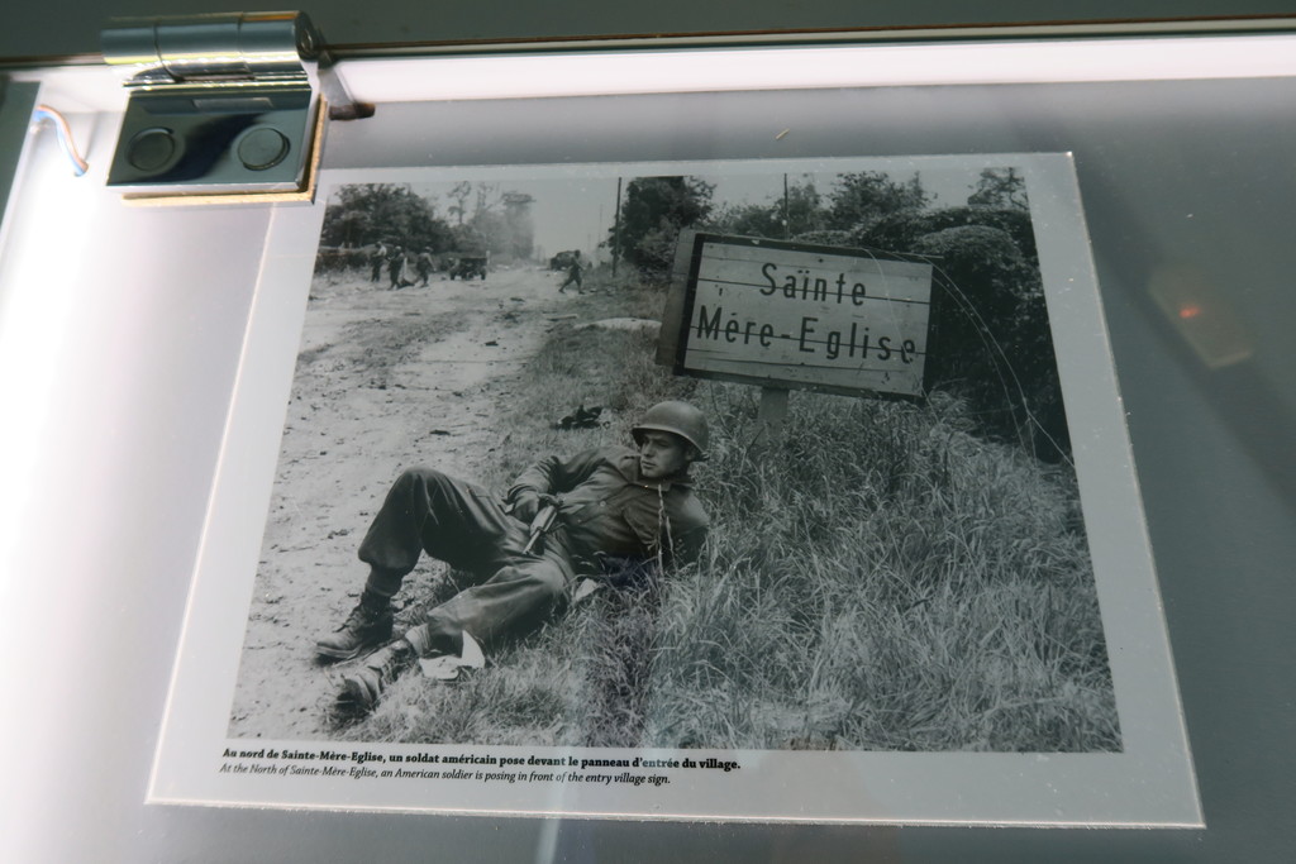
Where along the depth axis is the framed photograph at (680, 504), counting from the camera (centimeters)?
About 34.8 centimeters.
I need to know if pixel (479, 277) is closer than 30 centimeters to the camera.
No.
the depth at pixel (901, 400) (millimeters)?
About 359 millimeters.
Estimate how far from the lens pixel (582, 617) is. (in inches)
About 13.2 inches.
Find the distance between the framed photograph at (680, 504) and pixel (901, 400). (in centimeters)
About 7.7 centimeters.
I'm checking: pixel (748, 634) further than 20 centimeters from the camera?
Yes.
